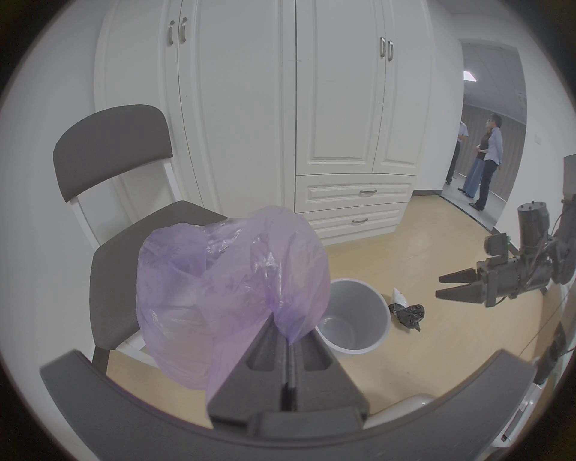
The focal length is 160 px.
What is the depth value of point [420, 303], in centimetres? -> 57.1 cm
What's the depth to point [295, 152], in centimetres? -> 56.7 cm
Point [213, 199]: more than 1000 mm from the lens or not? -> no
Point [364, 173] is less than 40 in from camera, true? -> yes
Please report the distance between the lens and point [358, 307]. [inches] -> 18.8 in
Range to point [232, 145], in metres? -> 0.501 m
